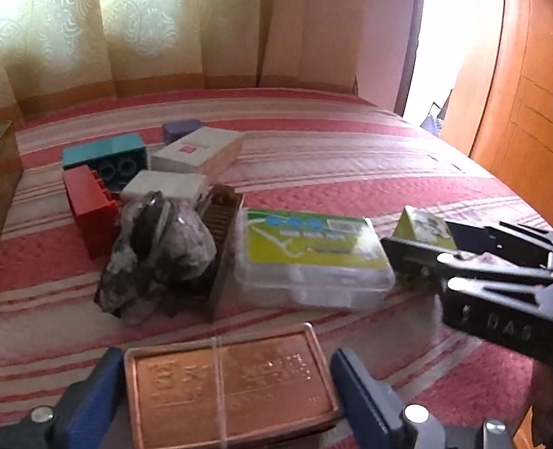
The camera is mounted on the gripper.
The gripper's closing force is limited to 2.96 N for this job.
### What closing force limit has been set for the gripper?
The closing force is limited to 2.96 N.

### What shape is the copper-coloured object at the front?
Rectangular, like a flat block

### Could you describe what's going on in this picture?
A collection of small items, including toy bricks, pale boxes, a crumpled grey bundle and a clear plastic case, sits on a red and white striped cloth. A gripper in the foreground is around a copper-coloured object, and another black gripper reaches in from the right. Pale curtains hang in the background.

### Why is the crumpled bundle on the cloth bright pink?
It isn't pink; it's dark grey.

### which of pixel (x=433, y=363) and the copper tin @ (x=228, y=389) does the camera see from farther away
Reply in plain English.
Ranking pixel (x=433, y=363) and the copper tin @ (x=228, y=389) by depth, the farther comes out as pixel (x=433, y=363).

